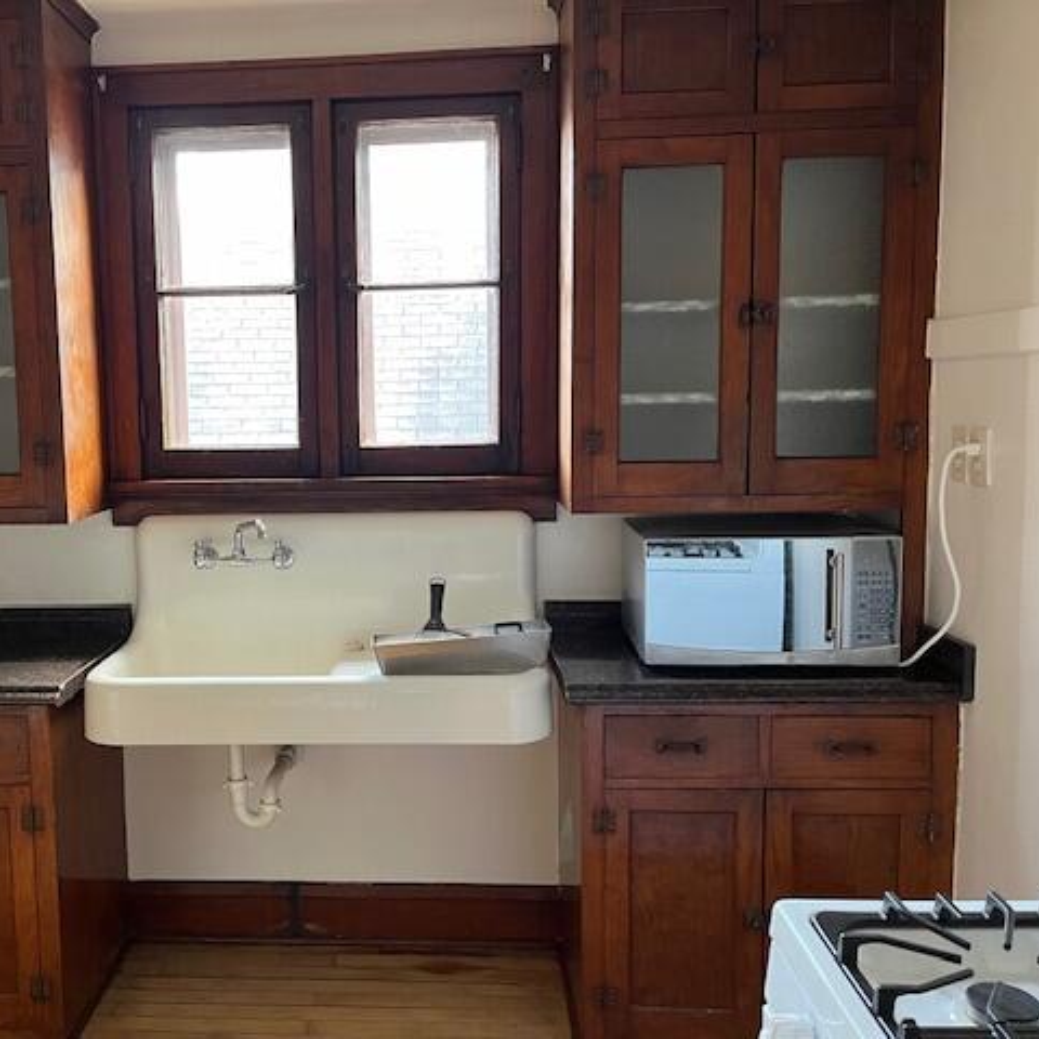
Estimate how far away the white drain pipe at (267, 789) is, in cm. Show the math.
Endpoints: (243, 747), (243, 825)
Actual span ≈ 18.9 cm
Span in the image = 825 − 747 = 78 px
Focal length ≈ 1100 px
Distance from the camera = focal length × actual span ÷ span in the image = 1100 × 18.9 ÷ 78 = 266.5 cm
